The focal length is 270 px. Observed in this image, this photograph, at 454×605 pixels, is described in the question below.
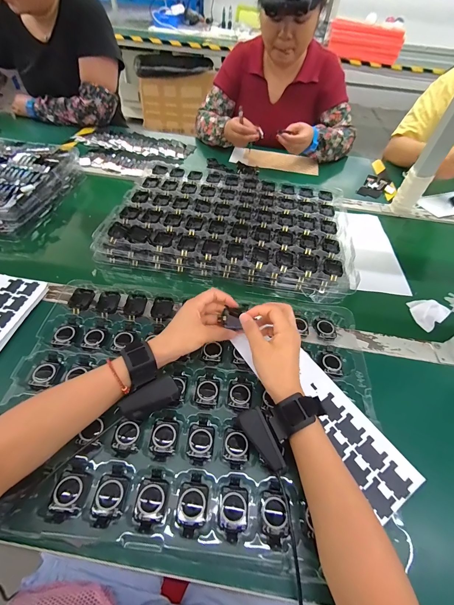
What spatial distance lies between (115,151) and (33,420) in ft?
2.714

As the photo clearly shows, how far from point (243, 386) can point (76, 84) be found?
1.127 metres

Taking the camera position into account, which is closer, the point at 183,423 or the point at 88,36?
the point at 183,423

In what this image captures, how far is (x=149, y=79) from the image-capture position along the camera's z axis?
206.9 centimetres

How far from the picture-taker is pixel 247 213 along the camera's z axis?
0.601 meters

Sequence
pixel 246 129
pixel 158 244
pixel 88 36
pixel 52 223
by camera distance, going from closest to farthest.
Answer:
pixel 158 244 → pixel 52 223 → pixel 246 129 → pixel 88 36

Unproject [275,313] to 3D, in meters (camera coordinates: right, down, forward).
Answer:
(0.062, 0.014, 0.352)

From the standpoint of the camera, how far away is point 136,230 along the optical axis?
0.530 m

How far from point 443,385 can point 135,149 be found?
3.268ft

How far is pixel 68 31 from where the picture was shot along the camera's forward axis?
2.775 ft

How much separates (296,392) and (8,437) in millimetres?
301

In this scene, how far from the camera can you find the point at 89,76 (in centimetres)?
87.9

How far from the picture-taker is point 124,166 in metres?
0.777

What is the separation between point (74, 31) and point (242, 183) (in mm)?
770

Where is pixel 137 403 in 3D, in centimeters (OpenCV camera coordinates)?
(-10.7, 12.0, 32.5)

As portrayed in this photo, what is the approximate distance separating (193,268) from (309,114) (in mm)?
746

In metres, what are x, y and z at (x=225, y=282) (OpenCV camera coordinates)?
(-0.002, -0.038, 0.523)

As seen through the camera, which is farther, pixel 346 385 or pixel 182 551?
pixel 346 385

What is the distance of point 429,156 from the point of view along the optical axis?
61.1 cm

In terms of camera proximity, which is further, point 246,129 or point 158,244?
point 246,129

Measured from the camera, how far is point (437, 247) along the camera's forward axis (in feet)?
3.217

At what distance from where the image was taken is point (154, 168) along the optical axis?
0.678 m

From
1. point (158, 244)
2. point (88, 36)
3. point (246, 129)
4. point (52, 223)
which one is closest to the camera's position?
point (158, 244)
